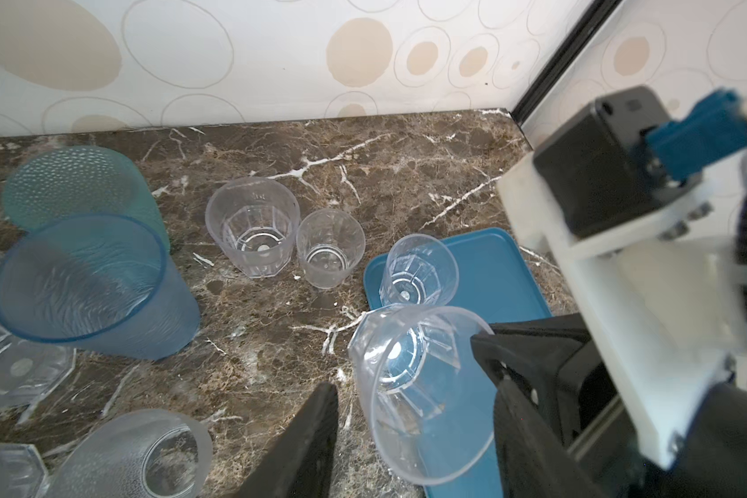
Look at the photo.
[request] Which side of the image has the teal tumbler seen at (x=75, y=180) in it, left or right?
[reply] left
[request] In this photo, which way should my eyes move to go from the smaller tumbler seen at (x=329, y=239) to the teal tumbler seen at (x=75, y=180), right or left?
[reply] left
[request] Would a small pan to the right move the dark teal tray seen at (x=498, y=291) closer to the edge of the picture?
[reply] no
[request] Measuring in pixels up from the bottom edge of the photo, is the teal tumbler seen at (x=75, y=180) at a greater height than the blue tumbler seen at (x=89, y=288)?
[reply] yes
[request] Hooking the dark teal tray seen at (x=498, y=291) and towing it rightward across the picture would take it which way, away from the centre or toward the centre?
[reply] away from the centre
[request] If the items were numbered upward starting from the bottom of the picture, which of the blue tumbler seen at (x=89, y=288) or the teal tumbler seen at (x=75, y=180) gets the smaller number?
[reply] the blue tumbler
